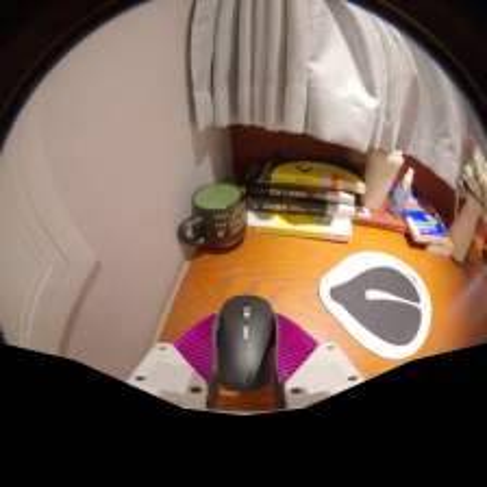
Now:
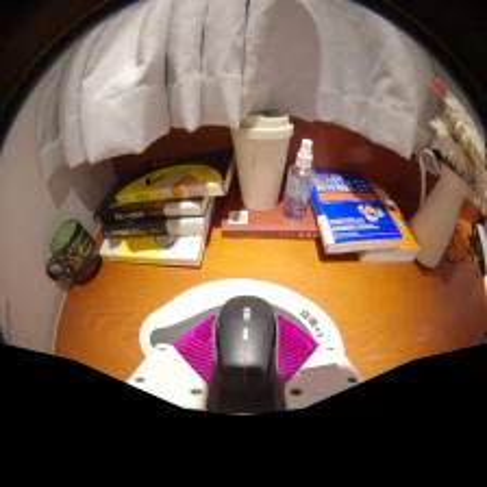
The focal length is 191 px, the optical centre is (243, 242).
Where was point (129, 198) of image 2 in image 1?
[287, 179]
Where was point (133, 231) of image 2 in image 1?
[292, 207]
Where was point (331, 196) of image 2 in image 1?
[411, 206]
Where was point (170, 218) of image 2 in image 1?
[329, 202]
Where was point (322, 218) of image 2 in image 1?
[410, 219]
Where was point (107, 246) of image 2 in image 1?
[255, 218]
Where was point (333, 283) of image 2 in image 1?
[417, 261]
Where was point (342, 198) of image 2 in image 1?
[416, 208]
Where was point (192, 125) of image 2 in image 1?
[377, 146]
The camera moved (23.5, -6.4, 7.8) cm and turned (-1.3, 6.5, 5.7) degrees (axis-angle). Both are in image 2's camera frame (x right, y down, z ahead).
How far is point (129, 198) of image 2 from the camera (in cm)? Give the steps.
Same point in image 1: (287, 179)
Lens distortion: too large to triangulate
Depth: about 28.7 cm
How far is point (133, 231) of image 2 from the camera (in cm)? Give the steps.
Same point in image 1: (292, 207)
Lens distortion: too large to triangulate
Depth: about 28.8 cm
